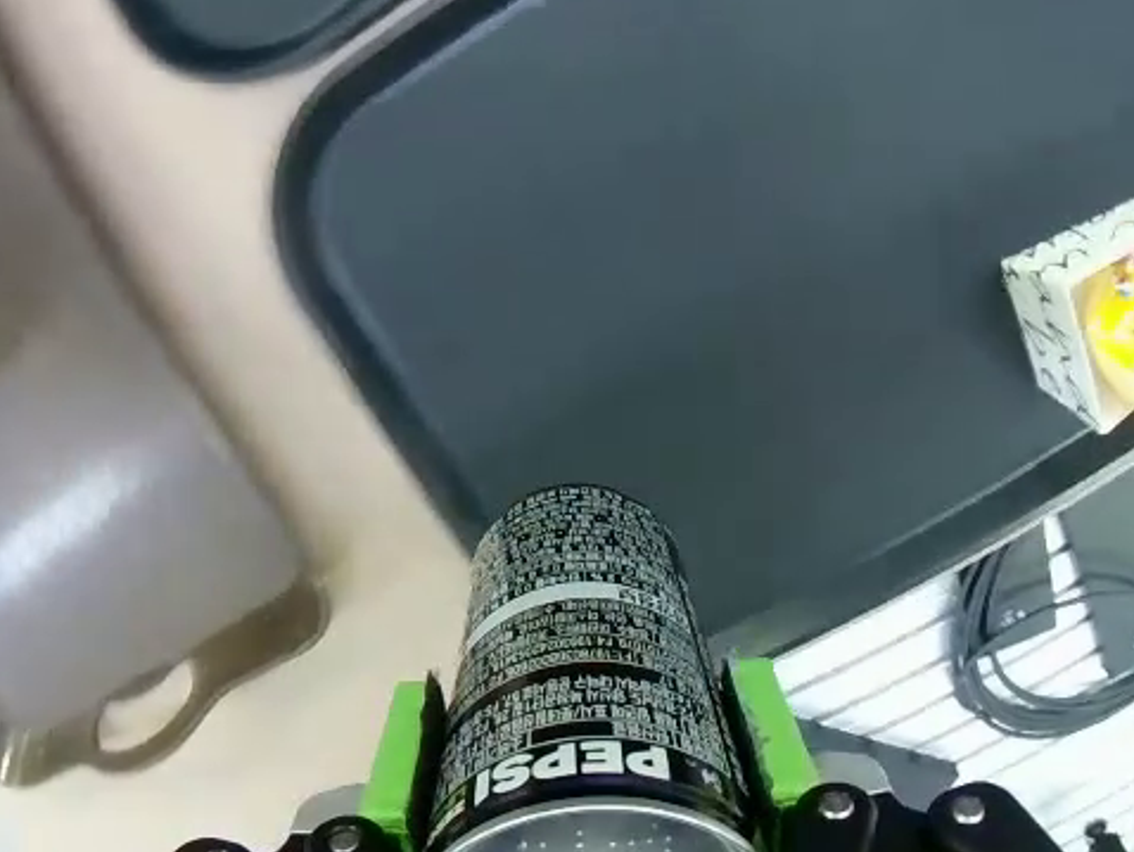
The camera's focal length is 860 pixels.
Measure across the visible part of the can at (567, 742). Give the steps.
Physical size ≈ 4.2 cm
Edge pixels: (444, 742), (729, 742)
Apparent size = 729 - 444 = 285 px
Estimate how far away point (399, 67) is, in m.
0.273
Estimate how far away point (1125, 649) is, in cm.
47.5
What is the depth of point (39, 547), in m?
0.358
